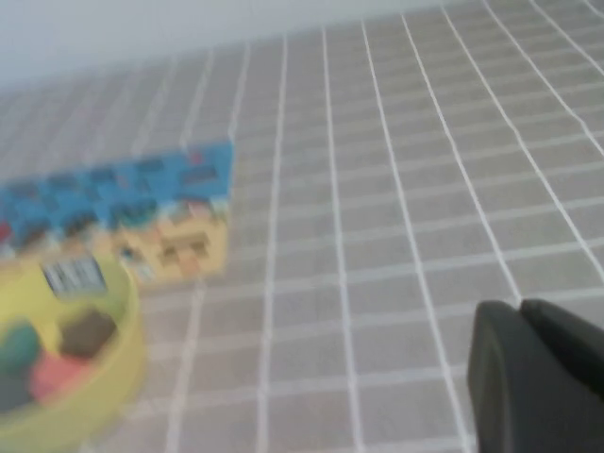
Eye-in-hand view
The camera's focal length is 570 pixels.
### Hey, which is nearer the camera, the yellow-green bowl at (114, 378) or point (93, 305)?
The yellow-green bowl at (114, 378).

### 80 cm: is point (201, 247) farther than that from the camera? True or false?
False.

